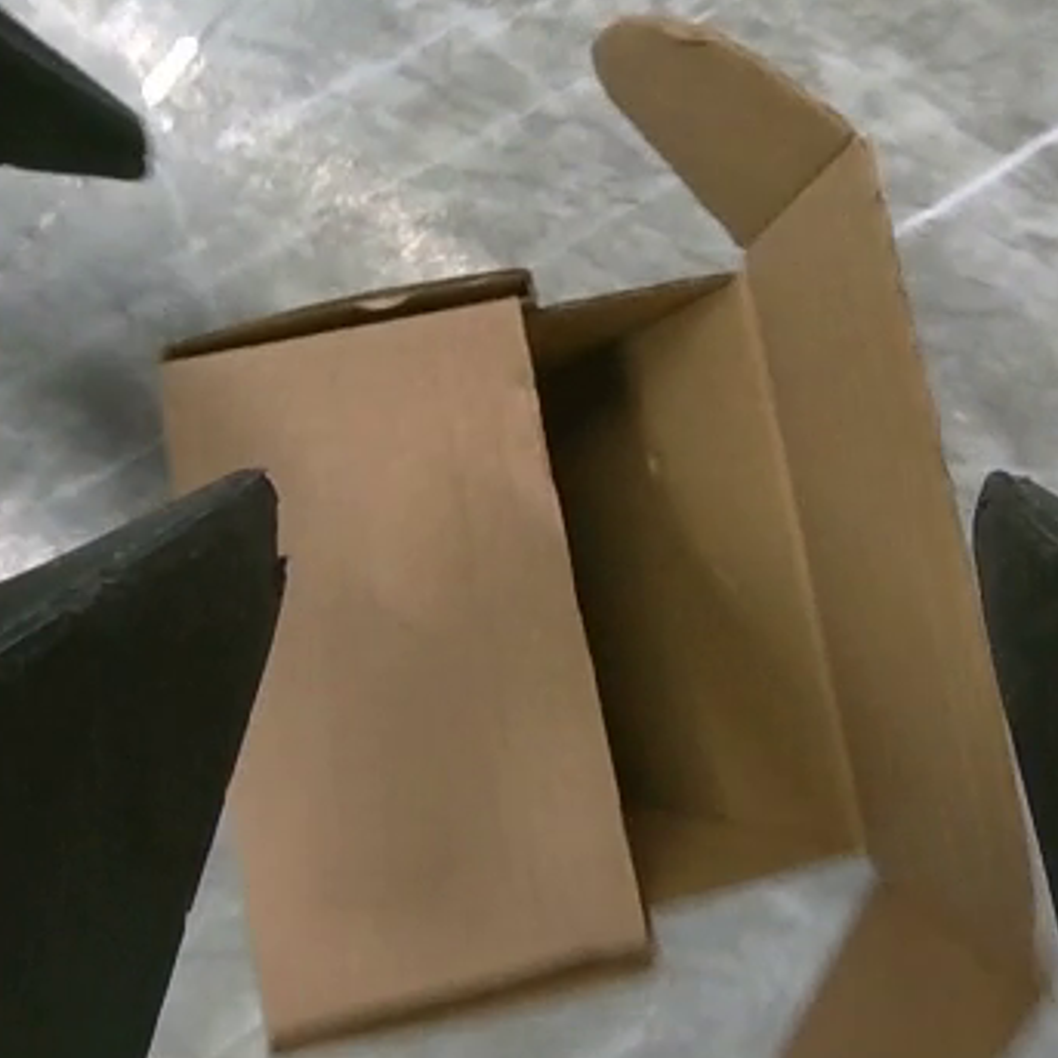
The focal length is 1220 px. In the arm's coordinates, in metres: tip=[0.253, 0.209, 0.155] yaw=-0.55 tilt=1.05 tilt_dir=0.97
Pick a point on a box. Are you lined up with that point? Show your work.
Box: pixel (627, 547)
Going straight down, the gripper lands at: (602, 530)
Error right in the image: about 0.006 m
Error up in the image: about -0.004 m
Image right, in the arm's axes = (cos(yaw), sin(yaw)) = (cos(-0.55), sin(-0.55)) = (0.853, -0.523)
Image up, in the arm's axes = (-sin(yaw), cos(yaw)) = (0.523, 0.853)
Move = error right * image right + error up * image up = 0.006 * (0.853, -0.523) + (-0.004) * (0.523, 0.853) = (0.003, -0.007) m
New position = tip + move = (0.253, 0.209) + (0.003, -0.007) = (0.256, 0.202) m
Length of the move = sqrt(0.003^2 + (-0.007)^2) = 0.008 m
Lined up (within 0.02 m)? 0.008 < 0.02, so yes
